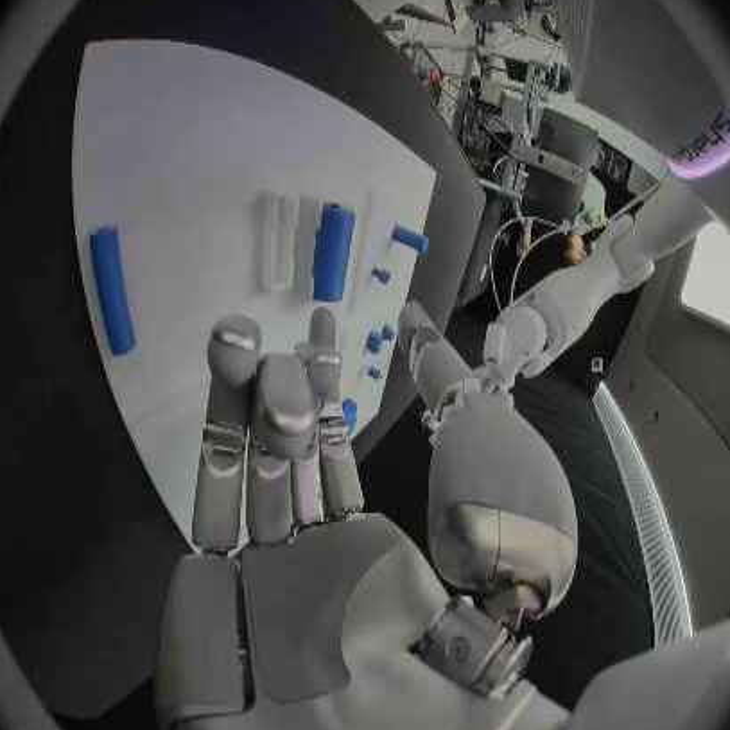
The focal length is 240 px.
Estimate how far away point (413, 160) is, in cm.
25.0
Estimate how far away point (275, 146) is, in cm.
12.4
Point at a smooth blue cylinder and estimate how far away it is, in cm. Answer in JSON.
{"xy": [334, 239], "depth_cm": 17.2}
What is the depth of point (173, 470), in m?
0.149
